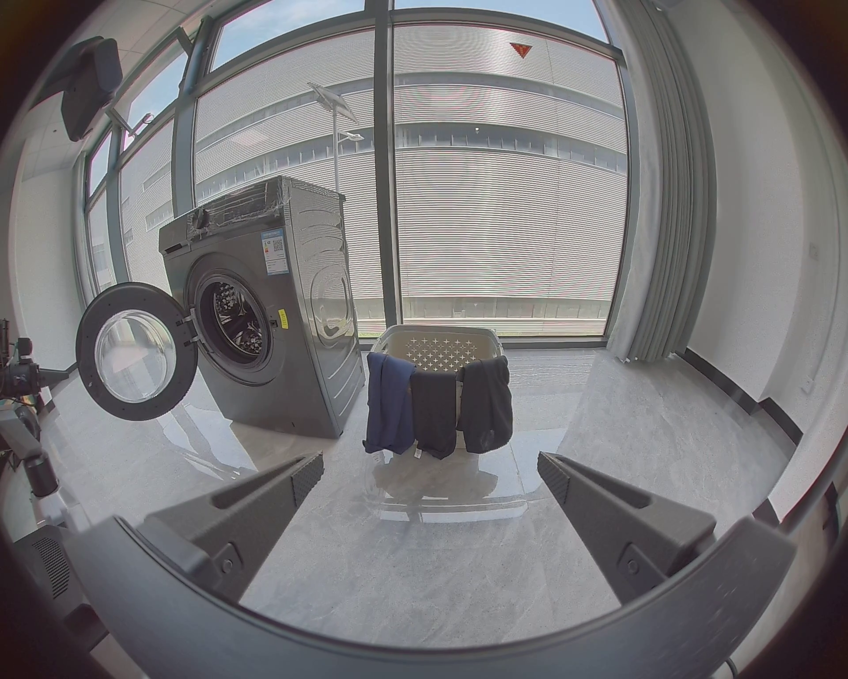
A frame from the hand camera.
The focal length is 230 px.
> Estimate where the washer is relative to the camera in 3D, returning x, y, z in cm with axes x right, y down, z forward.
(-46.6, -7.5, 56.4)
